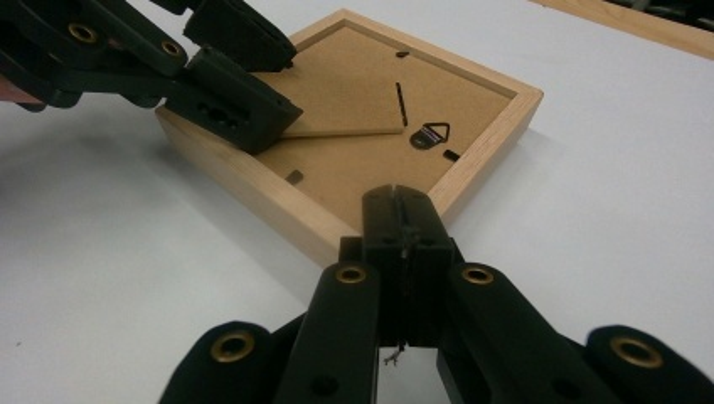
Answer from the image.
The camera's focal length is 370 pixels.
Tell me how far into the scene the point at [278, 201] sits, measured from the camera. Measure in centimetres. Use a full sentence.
The estimated depth of the point at [278, 201] from the camera is 12.5cm.
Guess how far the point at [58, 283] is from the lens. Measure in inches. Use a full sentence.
The point at [58, 283] has a depth from the camera of 5.4in.
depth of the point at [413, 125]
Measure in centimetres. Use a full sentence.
The depth of the point at [413, 125] is 15.2cm.
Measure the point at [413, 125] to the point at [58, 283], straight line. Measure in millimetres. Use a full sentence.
The distance separating the point at [413, 125] and the point at [58, 283] is roughly 150mm.
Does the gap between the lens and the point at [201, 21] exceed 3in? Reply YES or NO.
YES
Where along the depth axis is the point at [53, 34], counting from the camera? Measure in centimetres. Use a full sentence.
The distance from the camera to the point at [53, 34] is 8.6cm.
